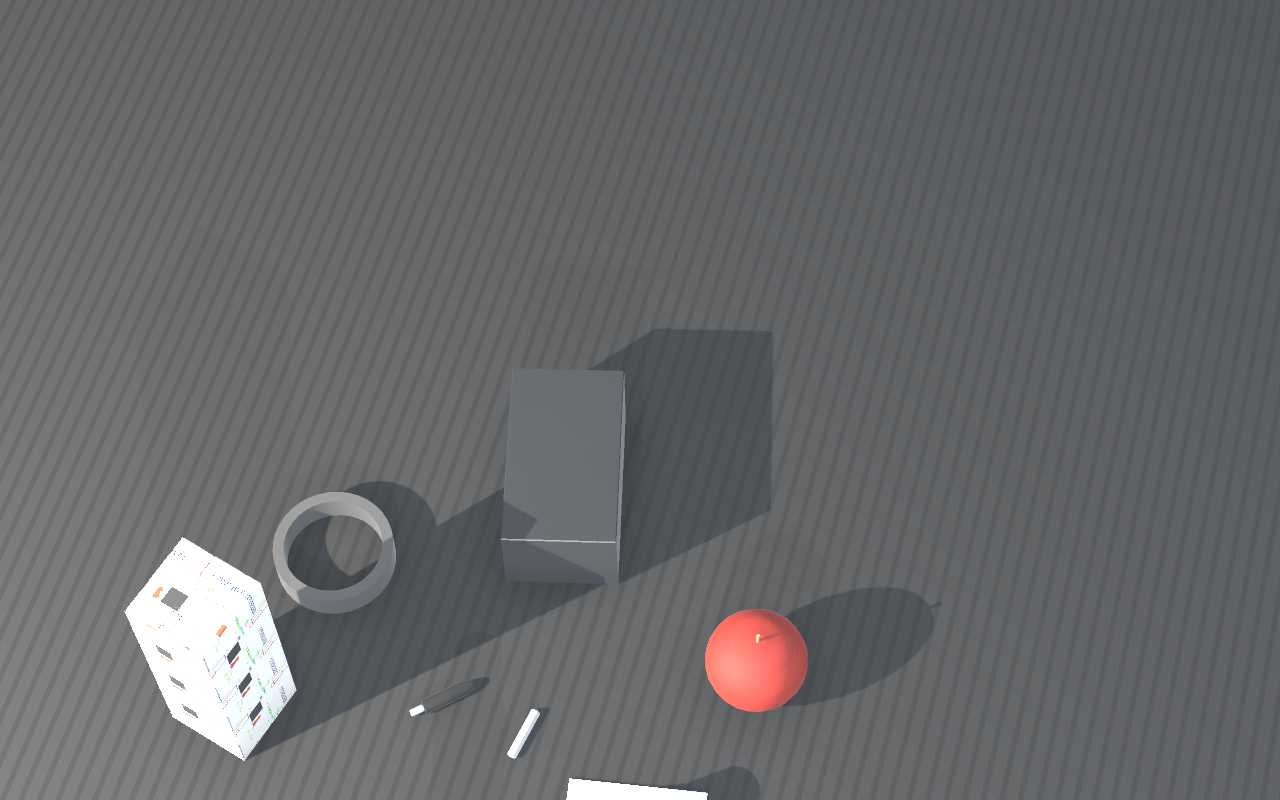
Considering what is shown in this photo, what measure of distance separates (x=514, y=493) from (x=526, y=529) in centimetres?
3.2

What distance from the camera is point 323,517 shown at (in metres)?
1.991

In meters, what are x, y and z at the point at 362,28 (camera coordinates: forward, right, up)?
(2.222, -0.242, 0.324)

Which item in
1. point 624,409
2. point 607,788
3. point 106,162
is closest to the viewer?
point 607,788

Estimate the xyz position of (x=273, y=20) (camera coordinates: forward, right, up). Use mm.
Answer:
(2227, -321, 332)

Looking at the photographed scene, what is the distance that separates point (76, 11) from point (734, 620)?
83.6 centimetres

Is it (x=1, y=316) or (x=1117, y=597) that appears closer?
(x=1117, y=597)

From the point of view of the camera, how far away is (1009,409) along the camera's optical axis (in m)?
2.031

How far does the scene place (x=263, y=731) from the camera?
1.900 metres

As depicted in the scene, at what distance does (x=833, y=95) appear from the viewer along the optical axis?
2.182 m

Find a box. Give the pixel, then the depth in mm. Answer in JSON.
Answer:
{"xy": [564, 476], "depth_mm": 1923}

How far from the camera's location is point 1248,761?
188.5 centimetres

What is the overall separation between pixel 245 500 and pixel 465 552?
18.1cm

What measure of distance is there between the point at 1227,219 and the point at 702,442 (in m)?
0.486

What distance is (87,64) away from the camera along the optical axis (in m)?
2.206

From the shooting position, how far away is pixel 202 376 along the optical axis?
2.054 metres

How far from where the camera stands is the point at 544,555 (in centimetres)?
192.0

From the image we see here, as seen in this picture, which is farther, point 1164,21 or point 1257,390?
point 1164,21
